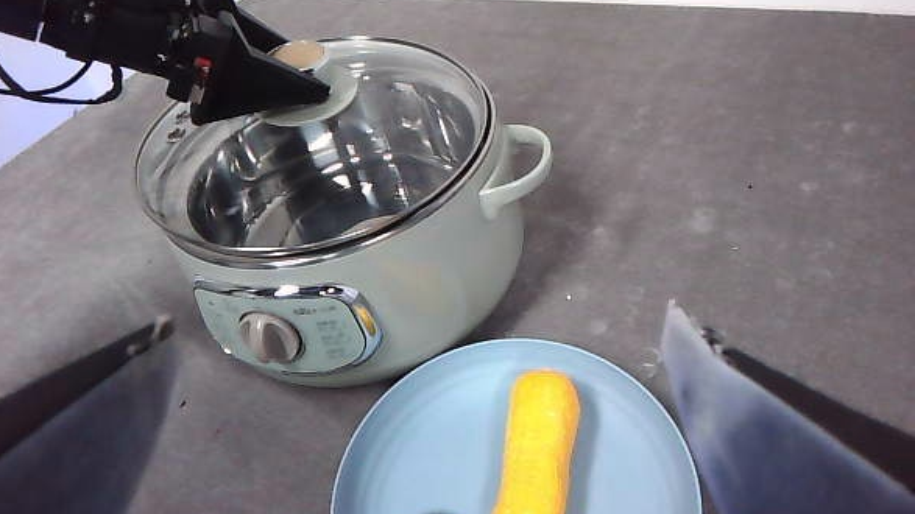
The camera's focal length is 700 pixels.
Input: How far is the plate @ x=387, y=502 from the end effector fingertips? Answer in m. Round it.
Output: 0.31
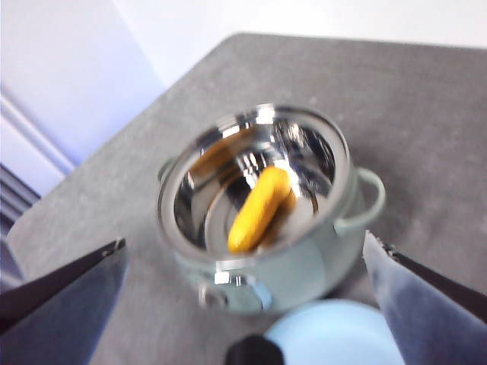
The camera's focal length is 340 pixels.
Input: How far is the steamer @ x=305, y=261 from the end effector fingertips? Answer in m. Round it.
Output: 0.22
